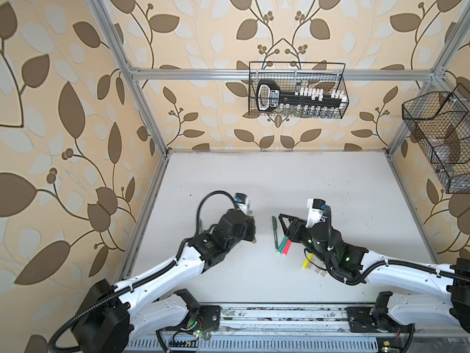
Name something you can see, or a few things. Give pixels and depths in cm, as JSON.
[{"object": "black socket rail tool", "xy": [305, 102], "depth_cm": 84.4}]
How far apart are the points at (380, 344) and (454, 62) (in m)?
0.991
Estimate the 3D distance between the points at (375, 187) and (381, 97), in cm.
39.7
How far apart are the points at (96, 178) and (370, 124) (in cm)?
114.5
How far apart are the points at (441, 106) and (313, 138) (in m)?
0.527
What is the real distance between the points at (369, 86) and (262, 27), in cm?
49.5
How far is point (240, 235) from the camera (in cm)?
64.5
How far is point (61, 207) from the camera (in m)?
0.646
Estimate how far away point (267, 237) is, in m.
0.933
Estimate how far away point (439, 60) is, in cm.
88.6
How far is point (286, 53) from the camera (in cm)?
88.7
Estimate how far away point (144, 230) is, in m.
0.976
